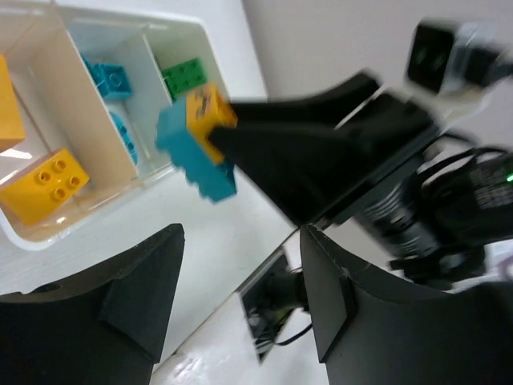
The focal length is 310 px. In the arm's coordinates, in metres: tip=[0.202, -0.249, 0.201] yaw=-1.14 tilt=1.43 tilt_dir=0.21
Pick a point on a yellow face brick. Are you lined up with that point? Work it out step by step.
Yellow face brick: pixel (36, 192)
Where the gripper would land, going straight down: (35, 273)
Error right in the picture ≈ -0.030 m
Error up in the picture ≈ 0.051 m
Picture right, in the arm's axes = (cos(yaw), sin(yaw)) = (cos(-1.14), sin(-1.14)) = (0.418, -0.909)
Picture up, in the arm's axes = (-sin(yaw), cos(yaw)) = (0.909, 0.418)
Move = error right × picture right + error up × picture up = -0.030 × (0.418, -0.909) + 0.051 × (0.909, 0.418) = (0.034, 0.049) m
New position = tip + move = (0.202, -0.249) + (0.034, 0.049) = (0.236, -0.200) m
Length of the move = √(0.034² + 0.049²) = 0.060 m
Lined up (within 0.02 m)? 0.060 ≥ 0.02, so no
